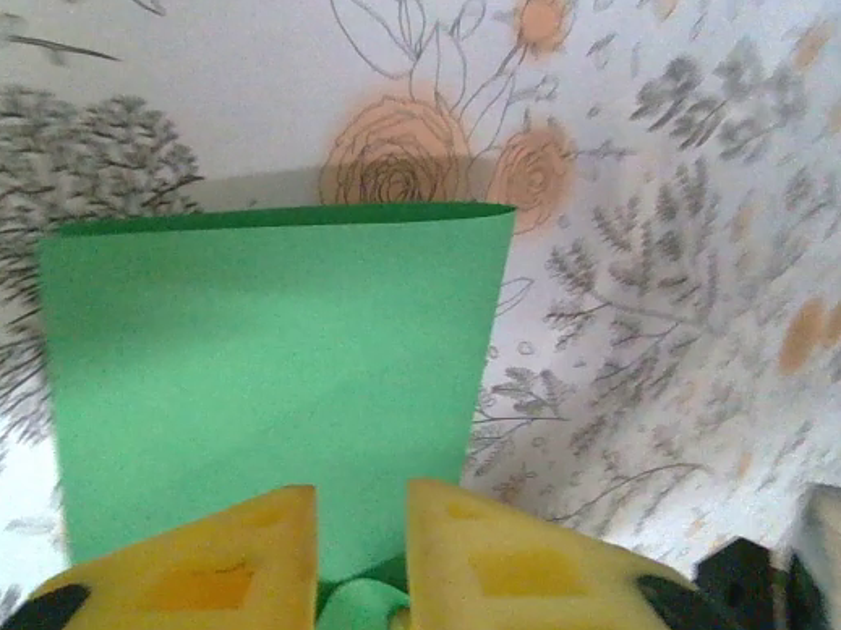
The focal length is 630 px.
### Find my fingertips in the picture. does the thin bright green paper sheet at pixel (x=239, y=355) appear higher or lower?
Higher

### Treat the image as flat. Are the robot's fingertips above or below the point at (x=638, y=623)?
Above

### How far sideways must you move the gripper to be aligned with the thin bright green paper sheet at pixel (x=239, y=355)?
Left 2.3cm

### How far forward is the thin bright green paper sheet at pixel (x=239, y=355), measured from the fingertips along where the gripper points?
Around 3.3cm

